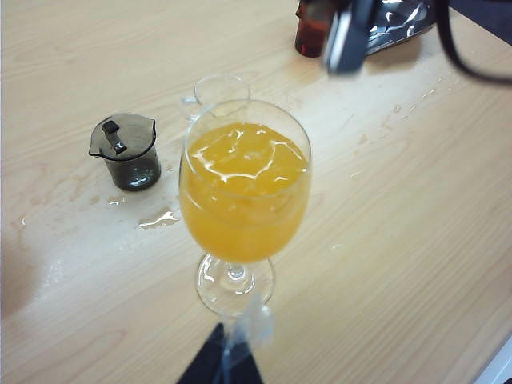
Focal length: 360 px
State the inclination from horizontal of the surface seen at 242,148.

Around 5°

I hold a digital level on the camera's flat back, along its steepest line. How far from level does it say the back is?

Around 32°

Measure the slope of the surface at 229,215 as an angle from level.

Around 77°

